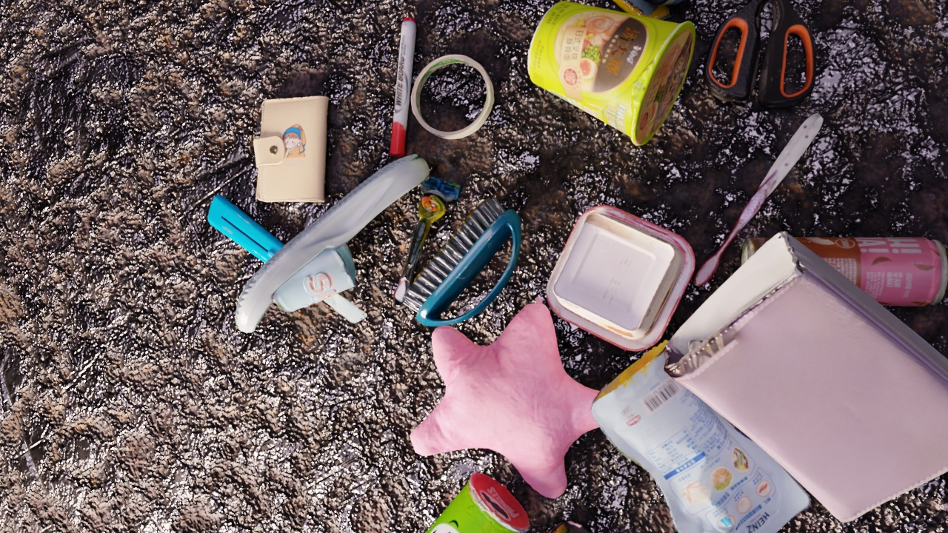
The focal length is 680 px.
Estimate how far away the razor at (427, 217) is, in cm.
69.7
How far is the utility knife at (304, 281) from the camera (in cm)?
73.9
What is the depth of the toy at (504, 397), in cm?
63.1
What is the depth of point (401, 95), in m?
0.706
